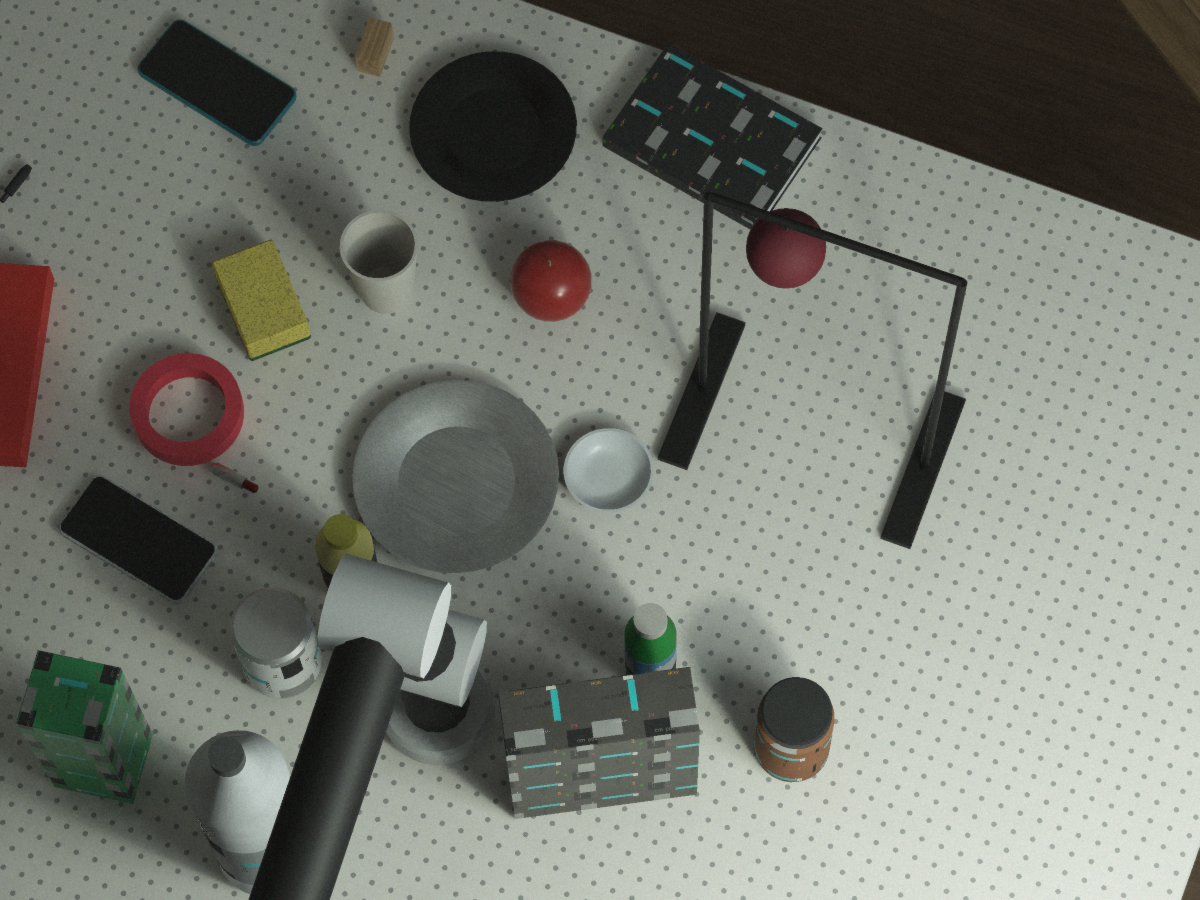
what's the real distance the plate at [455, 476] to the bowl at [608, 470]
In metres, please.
around 0.15 m
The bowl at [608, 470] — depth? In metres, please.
around 3.22 m
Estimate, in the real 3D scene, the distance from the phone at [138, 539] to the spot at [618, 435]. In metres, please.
around 0.46 m
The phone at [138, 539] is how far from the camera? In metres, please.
around 3.20 m
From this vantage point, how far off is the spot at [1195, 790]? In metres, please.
around 3.11 m
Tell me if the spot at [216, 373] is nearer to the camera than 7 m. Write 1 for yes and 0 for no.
1
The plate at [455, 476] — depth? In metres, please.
around 3.22 m
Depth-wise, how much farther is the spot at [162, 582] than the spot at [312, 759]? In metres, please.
around 0.52 m
